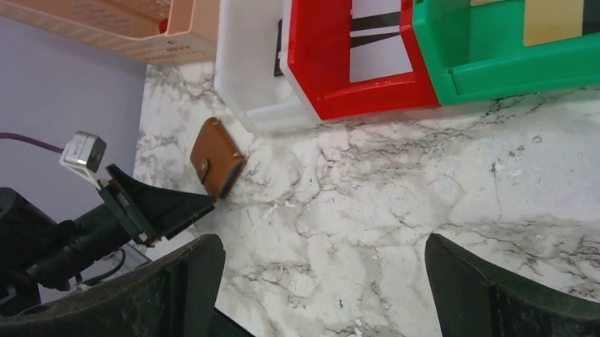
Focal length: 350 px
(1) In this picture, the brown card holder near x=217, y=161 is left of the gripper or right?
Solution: left
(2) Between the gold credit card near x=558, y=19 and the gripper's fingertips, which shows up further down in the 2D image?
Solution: the gripper's fingertips
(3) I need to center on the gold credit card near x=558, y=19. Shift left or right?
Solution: right
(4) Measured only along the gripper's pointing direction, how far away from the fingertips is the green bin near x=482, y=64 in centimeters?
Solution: 13.3 centimetres
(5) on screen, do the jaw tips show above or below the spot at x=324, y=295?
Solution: above
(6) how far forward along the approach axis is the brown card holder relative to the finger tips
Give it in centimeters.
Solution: 26.9 centimetres
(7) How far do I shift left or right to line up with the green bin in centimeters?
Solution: 10.3 centimetres right
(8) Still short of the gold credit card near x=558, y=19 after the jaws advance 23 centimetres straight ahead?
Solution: no
